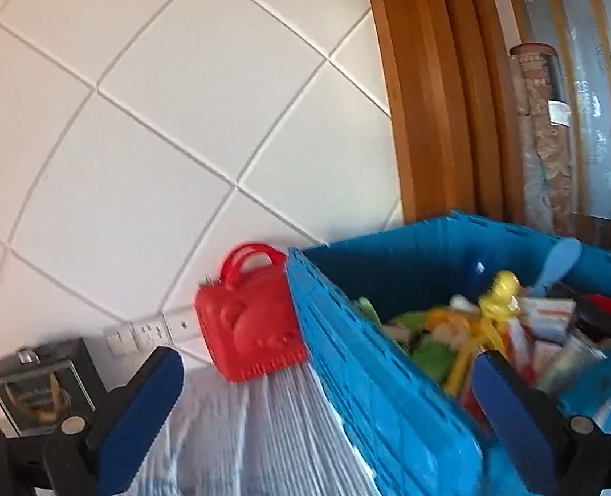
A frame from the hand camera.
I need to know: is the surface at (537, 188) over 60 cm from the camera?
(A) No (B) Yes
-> B
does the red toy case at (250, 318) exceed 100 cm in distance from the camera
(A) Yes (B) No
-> B
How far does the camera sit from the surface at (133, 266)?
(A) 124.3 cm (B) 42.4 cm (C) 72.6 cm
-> C
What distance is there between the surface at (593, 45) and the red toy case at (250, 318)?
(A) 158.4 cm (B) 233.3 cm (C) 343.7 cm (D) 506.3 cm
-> A
